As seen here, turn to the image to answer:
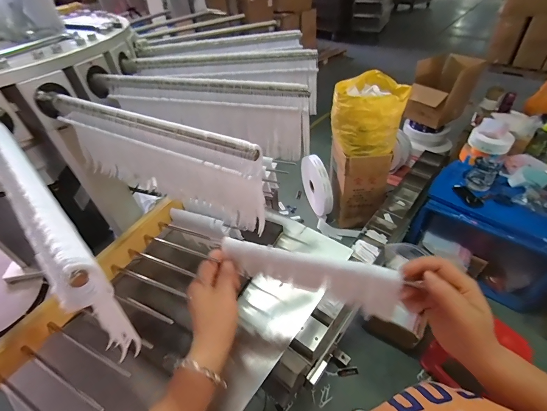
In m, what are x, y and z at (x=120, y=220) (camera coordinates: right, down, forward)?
(-0.258, 0.026, 0.491)

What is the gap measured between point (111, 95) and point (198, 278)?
8.75 inches

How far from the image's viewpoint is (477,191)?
4.871ft

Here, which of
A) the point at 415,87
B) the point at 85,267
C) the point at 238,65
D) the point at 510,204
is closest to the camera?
the point at 85,267

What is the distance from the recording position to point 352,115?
1374mm

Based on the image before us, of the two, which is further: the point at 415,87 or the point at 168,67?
the point at 415,87

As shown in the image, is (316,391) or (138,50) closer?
(138,50)

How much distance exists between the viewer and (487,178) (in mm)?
1444

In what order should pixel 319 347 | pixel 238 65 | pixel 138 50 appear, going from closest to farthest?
pixel 238 65 < pixel 138 50 < pixel 319 347

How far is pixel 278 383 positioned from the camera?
3.435ft

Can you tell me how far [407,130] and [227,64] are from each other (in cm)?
218.3

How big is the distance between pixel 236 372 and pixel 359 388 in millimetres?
1113

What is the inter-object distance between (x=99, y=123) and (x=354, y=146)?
138.1 cm

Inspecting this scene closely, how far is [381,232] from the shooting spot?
144.5cm

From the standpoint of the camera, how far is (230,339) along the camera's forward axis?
31.9 centimetres

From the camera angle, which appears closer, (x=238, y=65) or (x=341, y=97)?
(x=238, y=65)

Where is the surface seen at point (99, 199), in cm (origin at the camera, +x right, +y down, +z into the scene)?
(-27.4, -0.9, 46.1)

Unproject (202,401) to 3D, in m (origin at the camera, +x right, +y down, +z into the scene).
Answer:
(-0.073, 0.205, 0.297)

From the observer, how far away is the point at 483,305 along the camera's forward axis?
26.8cm

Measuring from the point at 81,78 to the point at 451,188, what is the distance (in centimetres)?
167.6

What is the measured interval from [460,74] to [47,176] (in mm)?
2437

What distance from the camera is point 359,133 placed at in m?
1.42

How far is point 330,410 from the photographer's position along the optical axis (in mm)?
1188
